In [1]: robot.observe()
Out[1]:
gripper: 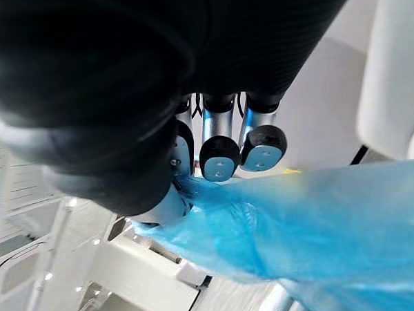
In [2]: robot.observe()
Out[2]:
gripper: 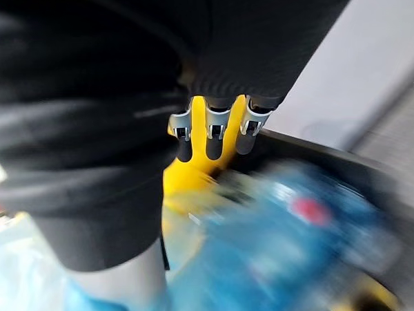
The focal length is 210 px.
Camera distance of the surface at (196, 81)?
2.7 inches.
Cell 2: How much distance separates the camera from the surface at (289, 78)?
3.1 inches.
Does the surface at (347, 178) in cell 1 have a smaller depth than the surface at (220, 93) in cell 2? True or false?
False.
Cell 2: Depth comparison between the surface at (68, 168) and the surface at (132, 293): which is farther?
The surface at (132, 293).
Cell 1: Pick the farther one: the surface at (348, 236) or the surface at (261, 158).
The surface at (261, 158).
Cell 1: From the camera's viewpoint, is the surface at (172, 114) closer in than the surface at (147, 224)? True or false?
True.
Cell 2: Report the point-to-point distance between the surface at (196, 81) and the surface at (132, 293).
3.3 inches.
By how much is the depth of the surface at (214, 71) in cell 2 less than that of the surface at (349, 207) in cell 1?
1.3 inches.
